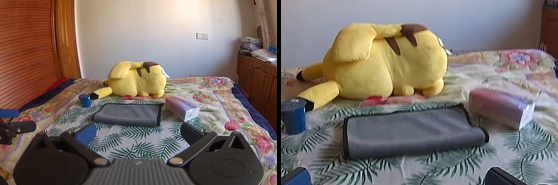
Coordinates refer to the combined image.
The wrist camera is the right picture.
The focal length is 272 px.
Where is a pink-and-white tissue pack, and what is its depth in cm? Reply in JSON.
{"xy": [501, 108], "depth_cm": 60.3}
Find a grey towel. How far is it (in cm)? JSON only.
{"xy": [412, 133], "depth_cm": 56.2}
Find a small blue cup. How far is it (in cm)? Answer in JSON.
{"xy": [293, 115], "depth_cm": 55.9}
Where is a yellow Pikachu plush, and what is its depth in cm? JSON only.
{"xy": [386, 63], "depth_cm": 78.2}
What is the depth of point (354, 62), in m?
0.737
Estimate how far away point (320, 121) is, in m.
0.633
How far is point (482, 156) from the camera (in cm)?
50.3
